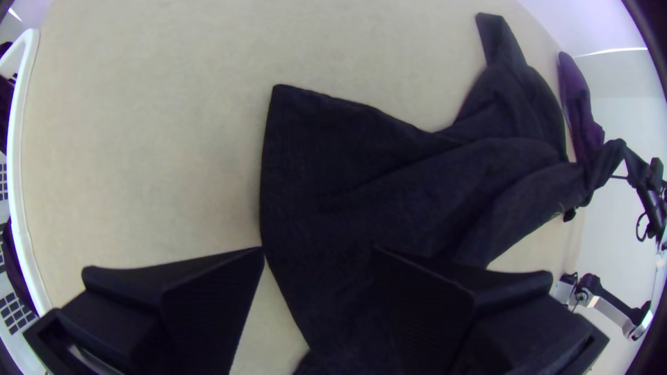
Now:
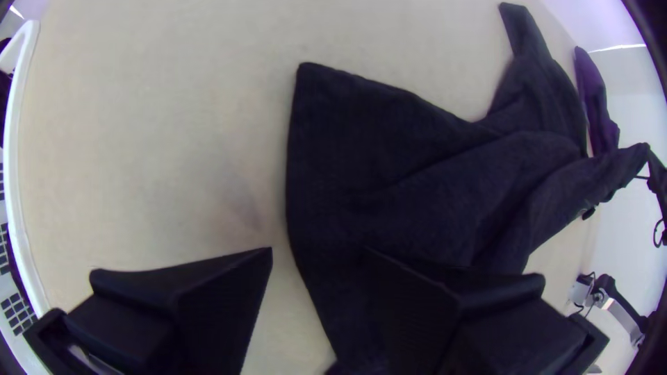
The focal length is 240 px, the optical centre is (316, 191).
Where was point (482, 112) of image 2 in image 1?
[448, 120]
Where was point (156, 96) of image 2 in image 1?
[149, 110]
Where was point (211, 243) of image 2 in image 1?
[197, 241]
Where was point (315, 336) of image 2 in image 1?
[291, 325]
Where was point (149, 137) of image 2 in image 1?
[143, 147]
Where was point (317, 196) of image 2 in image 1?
[289, 199]
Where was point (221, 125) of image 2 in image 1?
[206, 137]
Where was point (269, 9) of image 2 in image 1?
[249, 30]
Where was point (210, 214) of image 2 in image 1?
[197, 215]
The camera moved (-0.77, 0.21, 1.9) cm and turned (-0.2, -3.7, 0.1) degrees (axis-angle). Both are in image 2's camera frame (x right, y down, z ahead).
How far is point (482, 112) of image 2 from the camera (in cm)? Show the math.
Same point in image 1: (448, 120)
Lens distortion: too large to triangulate
Depth ≈ 15.2 cm
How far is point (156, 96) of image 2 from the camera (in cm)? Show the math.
Same point in image 1: (149, 110)
Lens distortion: too large to triangulate
Depth ≈ 10.5 cm
